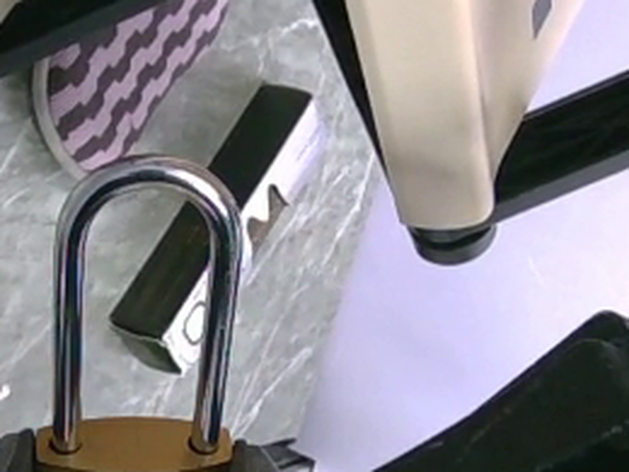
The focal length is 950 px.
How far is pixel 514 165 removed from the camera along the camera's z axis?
0.931 ft

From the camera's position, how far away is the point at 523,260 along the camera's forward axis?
0.842 m

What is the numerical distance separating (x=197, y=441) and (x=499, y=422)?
0.214 ft

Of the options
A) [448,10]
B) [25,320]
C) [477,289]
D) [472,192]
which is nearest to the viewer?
[448,10]

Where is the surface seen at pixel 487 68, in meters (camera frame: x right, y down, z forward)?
(0.041, -0.039, 0.241)

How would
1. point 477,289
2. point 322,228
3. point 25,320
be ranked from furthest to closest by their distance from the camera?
point 477,289 → point 322,228 → point 25,320

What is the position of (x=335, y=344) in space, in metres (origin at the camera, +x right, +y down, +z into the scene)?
(0.018, 0.104, 0.903)

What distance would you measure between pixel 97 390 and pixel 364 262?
0.396 meters

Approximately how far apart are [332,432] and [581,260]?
27.2 centimetres

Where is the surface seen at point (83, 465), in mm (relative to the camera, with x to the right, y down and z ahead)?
(-35, 35, 140)

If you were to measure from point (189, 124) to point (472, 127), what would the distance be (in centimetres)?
33.4

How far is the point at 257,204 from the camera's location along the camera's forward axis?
0.571m

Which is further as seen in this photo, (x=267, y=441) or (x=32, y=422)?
(x=267, y=441)

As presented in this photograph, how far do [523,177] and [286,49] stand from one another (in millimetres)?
374

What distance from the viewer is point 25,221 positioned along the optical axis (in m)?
0.447

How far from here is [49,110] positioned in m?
0.420

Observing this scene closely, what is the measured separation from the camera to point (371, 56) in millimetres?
218

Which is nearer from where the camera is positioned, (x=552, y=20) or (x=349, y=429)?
(x=552, y=20)

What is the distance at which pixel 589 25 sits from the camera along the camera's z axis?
2.747 ft

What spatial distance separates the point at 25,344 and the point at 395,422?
1.565 ft

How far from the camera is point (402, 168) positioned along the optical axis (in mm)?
252

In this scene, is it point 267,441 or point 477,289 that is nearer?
point 267,441

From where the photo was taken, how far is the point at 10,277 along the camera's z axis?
448 mm
